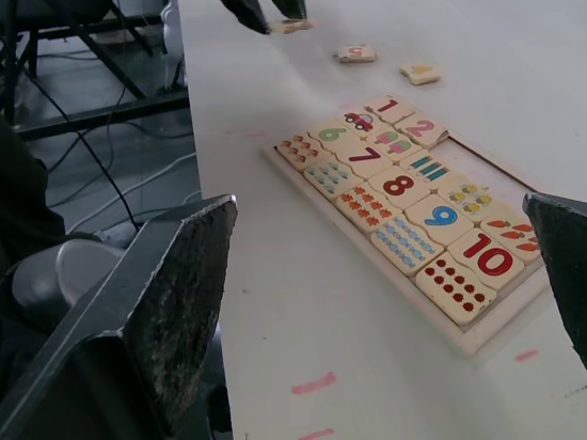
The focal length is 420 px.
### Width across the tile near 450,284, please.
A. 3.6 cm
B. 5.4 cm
A.

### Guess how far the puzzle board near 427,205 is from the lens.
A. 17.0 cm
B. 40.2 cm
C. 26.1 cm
C.

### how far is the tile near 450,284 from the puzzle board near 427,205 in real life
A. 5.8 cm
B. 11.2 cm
A.

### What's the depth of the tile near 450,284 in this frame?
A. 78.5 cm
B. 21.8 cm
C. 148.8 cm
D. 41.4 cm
B.

